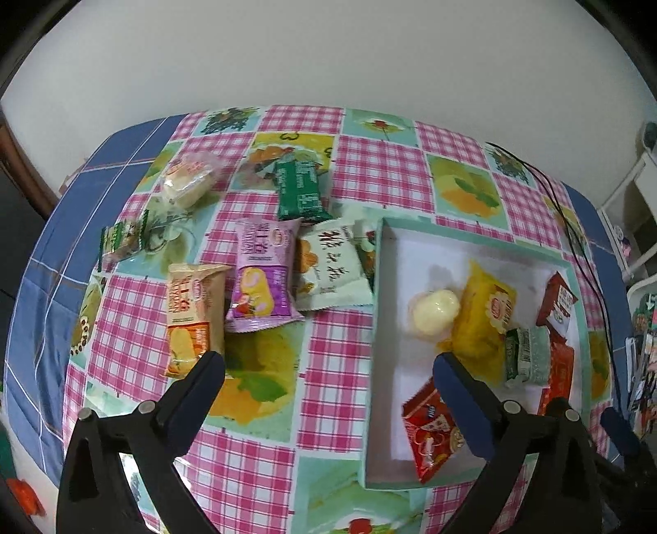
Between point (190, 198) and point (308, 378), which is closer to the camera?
point (308, 378)

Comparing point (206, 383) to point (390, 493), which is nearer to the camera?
point (206, 383)

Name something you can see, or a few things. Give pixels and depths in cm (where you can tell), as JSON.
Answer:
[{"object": "small green packet", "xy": [121, 242], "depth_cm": 21.5}, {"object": "purple packet", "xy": [263, 275], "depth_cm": 19.1}, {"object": "orange packet", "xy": [193, 316], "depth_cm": 17.6}, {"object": "box", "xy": [380, 288]}, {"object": "white packet", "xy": [333, 267], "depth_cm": 21.5}, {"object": "wrapped bun", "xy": [189, 181], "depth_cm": 22.1}]

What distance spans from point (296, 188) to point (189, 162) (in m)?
0.124

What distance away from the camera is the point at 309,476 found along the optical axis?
6.17 inches

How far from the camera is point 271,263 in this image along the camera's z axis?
197 millimetres

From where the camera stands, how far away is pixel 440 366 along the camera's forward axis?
9.9 cm

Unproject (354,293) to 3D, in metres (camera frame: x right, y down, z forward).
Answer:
(0.024, 0.009, 0.214)

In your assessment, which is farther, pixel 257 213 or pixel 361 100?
pixel 361 100

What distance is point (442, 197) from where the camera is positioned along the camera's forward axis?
276mm

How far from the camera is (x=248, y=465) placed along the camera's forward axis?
15.7 centimetres

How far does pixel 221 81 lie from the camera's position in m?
0.316

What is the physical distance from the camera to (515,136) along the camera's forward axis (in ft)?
1.063

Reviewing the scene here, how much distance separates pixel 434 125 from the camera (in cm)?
35.7

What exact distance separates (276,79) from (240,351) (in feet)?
1.373

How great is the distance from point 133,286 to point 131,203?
0.469 ft

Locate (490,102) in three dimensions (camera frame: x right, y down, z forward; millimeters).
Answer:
(288, -316, 287)

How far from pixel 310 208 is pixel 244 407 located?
7.39 inches
